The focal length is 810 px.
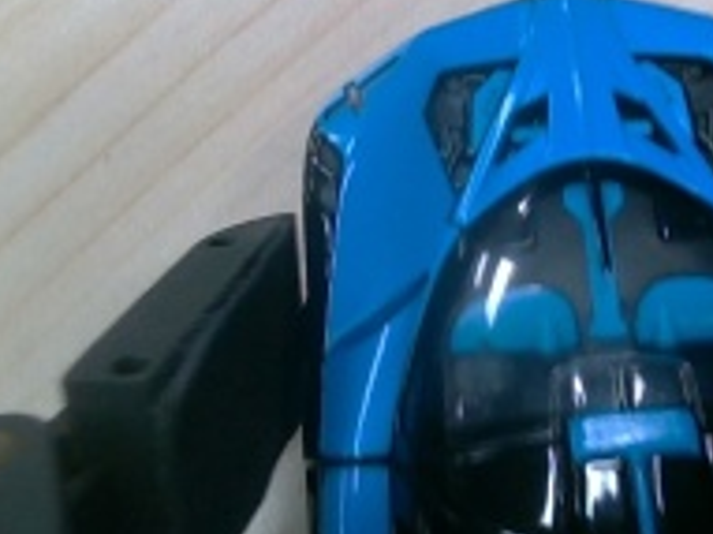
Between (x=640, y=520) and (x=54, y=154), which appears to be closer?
(x=640, y=520)

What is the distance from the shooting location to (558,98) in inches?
2.88

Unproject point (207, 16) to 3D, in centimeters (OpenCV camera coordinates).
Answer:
(-2.3, -4.0, 13.3)

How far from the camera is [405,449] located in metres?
0.072

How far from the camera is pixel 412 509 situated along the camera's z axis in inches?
2.83

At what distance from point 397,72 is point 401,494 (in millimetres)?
40

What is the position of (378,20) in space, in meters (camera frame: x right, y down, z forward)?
(0.004, -0.039, 0.128)

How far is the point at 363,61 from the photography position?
0.126 metres

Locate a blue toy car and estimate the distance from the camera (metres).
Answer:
(573, 117), 0.072 metres

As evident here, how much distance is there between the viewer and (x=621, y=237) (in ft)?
0.226

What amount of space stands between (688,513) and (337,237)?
39 mm

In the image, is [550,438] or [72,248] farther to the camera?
[72,248]

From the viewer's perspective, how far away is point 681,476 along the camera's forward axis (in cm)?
6.3

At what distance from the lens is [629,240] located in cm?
6.9

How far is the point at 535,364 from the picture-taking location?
0.224ft

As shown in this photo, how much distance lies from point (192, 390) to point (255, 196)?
0.057 meters
